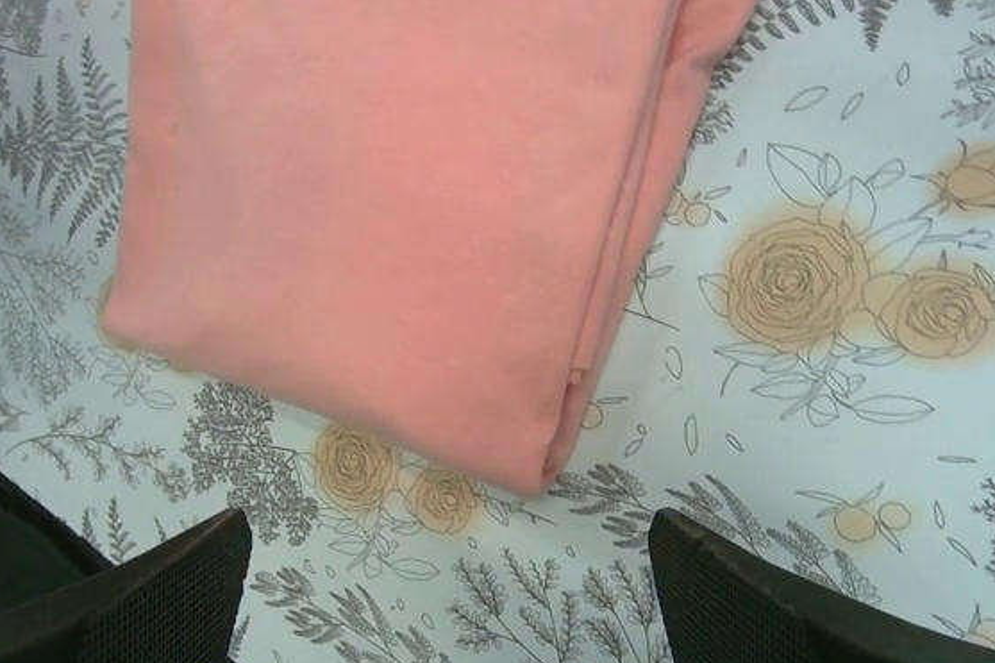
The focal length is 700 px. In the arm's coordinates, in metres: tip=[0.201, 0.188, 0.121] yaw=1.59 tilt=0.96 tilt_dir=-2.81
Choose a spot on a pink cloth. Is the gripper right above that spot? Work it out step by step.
Pink cloth: pixel (395, 199)
Going straight down, the gripper lands at: (579, 496)
Error right in the image ≈ -0.055 m
Error up in the image ≈ 0.103 m
Image right, in the arm's axes = (cos(yaw), sin(yaw)) = (cos(1.59), sin(1.59)) = (-0.019, 1.000)
Image up, in the arm's axes = (-sin(yaw), cos(yaw)) = (-1.000, -0.019)
Move = error right × image right + error up × image up = -0.055 × (-0.019, 1.000) + 0.103 × (-1.000, -0.019) = (-0.102, -0.057) m
Goal = tip + move = (0.201, 0.188) + (-0.102, -0.057) = (0.099, 0.131) m
Length of the move = √((-0.102)² + (-0.057)²) = 0.117 m
Lined up (within 0.02 m)? 0.117 ≥ 0.02, so no
